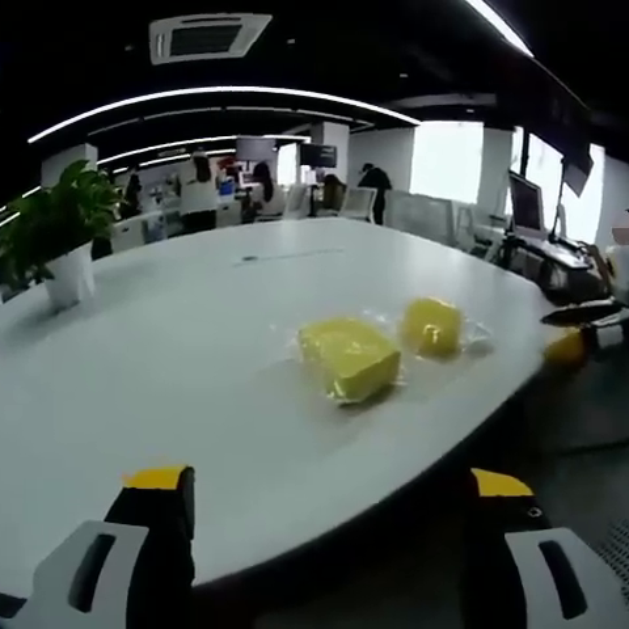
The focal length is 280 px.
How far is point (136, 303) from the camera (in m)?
0.427
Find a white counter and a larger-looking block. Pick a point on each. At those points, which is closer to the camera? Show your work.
White counter: at (159, 355), depth: about 30.1 cm
Larger-looking block: at (349, 357), depth: about 24.8 cm
Depths: 24.8 < 30.1
Closer: larger-looking block
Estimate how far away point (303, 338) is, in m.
0.278
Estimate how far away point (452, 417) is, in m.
0.240
